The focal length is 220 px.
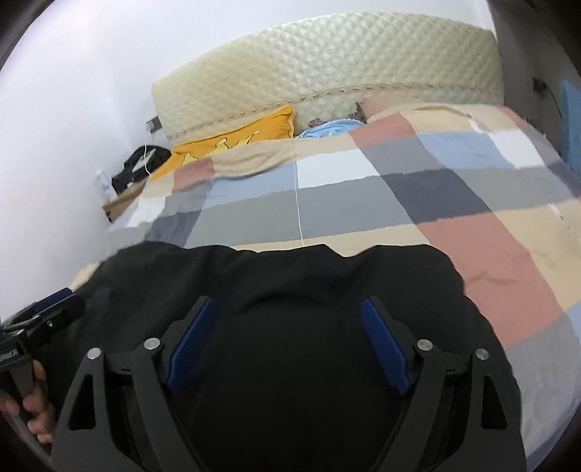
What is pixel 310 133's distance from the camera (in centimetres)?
72.8

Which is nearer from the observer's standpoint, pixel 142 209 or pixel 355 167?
pixel 355 167

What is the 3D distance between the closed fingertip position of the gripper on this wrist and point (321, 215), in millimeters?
280

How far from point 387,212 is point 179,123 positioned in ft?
3.453

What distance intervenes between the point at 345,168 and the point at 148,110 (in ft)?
4.038

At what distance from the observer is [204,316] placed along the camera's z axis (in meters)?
0.095

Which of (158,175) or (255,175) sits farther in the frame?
(158,175)

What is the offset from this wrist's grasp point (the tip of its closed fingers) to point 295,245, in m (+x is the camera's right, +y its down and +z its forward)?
(0.012, -0.027, 0.222)

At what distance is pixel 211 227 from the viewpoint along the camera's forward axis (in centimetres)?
47.0

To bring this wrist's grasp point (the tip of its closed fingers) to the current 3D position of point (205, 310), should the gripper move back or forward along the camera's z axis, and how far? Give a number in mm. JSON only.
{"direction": "back", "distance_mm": 31}

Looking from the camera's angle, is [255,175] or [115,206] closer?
[255,175]

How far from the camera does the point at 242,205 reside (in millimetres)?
496

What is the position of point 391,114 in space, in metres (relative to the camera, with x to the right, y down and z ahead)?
(0.314, -0.376, 0.549)

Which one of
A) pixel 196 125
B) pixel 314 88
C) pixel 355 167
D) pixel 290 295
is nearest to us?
pixel 290 295

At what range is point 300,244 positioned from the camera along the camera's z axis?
350mm

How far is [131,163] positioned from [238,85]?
0.873 m

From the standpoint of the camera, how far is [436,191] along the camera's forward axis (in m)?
0.352

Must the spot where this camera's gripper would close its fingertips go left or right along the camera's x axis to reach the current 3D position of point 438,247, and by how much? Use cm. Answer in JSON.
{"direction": "right", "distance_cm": 21.4}

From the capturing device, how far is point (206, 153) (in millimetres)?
747

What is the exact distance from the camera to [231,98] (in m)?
0.815

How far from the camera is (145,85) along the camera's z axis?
0.854 metres

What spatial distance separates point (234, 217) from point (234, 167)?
23.4 centimetres

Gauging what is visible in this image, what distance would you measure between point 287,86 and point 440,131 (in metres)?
0.605

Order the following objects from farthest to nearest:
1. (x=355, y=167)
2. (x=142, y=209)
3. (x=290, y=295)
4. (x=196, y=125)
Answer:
(x=196, y=125), (x=142, y=209), (x=355, y=167), (x=290, y=295)

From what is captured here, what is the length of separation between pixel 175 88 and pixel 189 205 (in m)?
0.719

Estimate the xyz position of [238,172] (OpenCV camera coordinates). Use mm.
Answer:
(-144, -194, 624)

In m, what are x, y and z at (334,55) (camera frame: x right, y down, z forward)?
(0.183, -0.710, 0.631)
